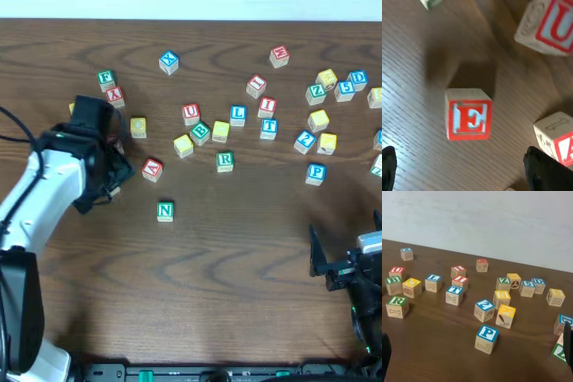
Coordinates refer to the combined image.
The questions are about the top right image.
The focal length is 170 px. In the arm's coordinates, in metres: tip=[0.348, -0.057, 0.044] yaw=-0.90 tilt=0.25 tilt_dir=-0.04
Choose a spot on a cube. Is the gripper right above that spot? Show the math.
Cube: at (566, 143)
Spot straight below the gripper: (452, 135)
Gap right in the picture: about 0.090 m
Gap up in the picture: about -0.012 m
Picture right, in the arm's axes = (cos(yaw), sin(yaw)) = (cos(-0.90), sin(-0.90)) = (0.622, -0.783)
Picture up, in the arm's axes = (-sin(yaw), cos(yaw)) = (0.783, 0.622)
Move = gap right * picture right + gap up * picture up = 0.090 * (0.622, -0.783) + (-0.012) * (0.783, 0.622) = (0.047, -0.078) m
Target = tip + move = (0.348, -0.057) + (0.047, -0.078) = (0.395, -0.135) m
Distance to move = sqrt(0.047^2 + (-0.078)^2) = 0.091 m
Lined up (within 0.02 m)? 0.091 >= 0.02, so no
